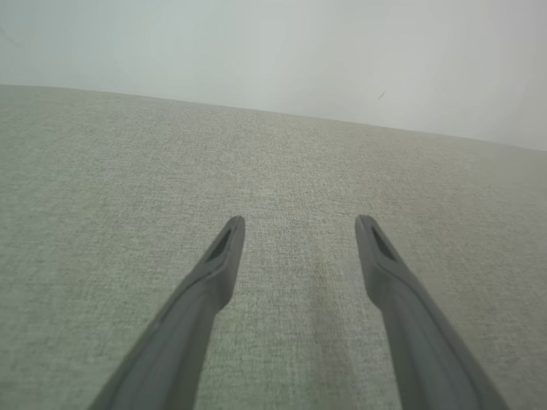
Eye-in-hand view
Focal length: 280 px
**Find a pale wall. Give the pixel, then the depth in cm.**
(297,52), 43.9 cm

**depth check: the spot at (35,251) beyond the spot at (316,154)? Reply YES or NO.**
NO

